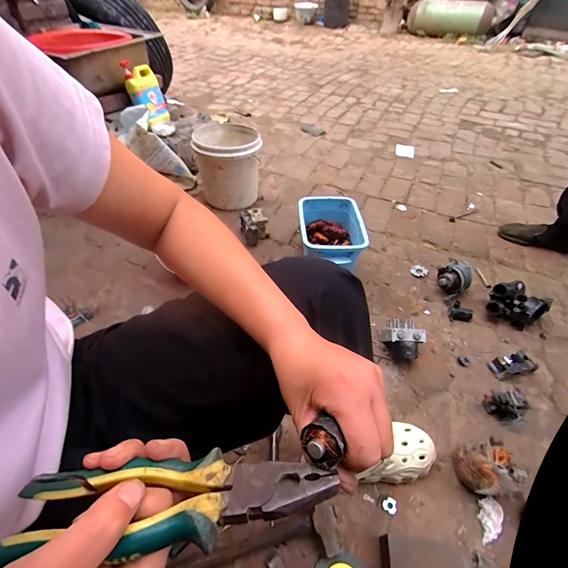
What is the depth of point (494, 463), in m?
0.557
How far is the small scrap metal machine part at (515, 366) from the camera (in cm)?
78.4
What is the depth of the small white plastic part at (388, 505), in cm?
59.5
